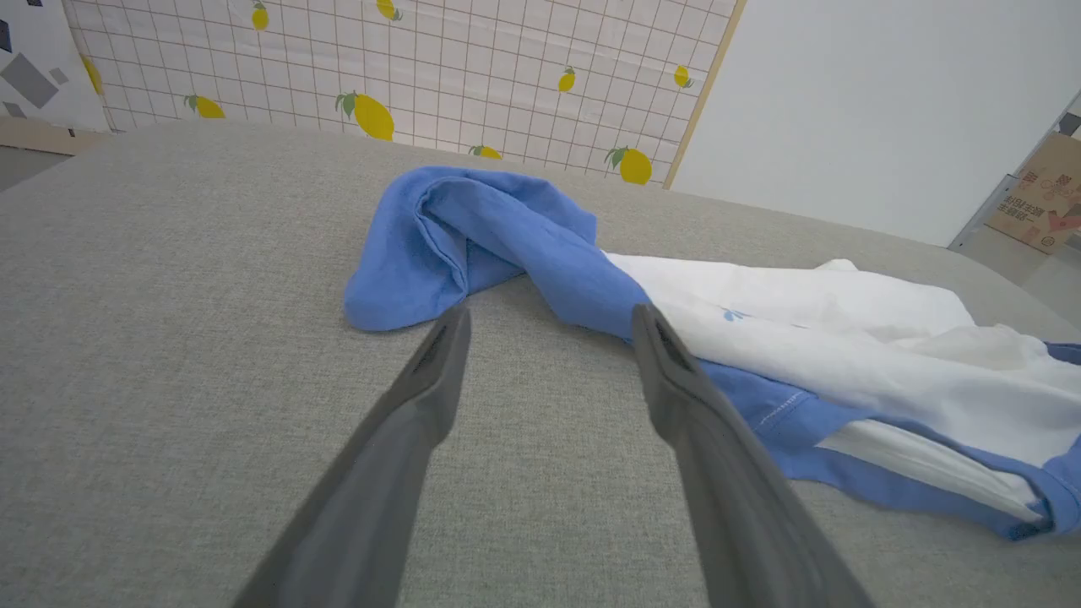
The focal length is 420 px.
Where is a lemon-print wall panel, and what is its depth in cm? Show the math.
Location: (380, 67)
Opposite edges: (102, 92), (701, 92)
Span in the image = 701 - 102 = 599 px
Physical span ≈ 125.8 cm
Depth = focal length * physical span / span in the image = 420 * 125.8 / 599 = 88.2 cm
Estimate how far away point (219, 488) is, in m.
0.152
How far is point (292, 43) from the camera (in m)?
0.784
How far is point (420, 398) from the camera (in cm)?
8.3
